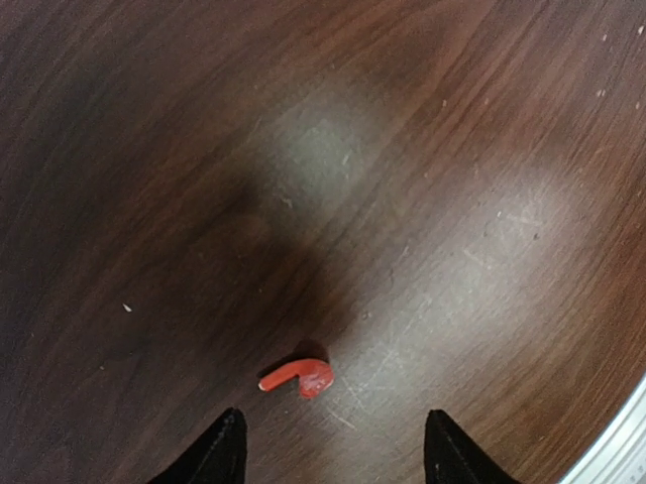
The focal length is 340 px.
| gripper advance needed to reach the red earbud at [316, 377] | 3.6 centimetres |
